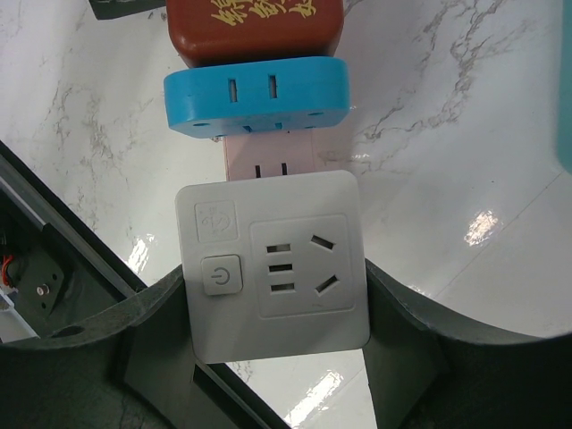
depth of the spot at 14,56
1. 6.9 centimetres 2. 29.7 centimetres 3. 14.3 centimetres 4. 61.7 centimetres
2.
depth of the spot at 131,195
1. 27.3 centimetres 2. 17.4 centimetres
1.
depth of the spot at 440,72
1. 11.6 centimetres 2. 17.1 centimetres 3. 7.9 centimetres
2.
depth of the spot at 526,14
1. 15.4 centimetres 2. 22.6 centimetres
1.
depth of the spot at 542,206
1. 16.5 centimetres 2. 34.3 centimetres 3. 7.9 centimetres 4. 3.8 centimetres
1.
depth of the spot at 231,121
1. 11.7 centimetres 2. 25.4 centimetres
1.
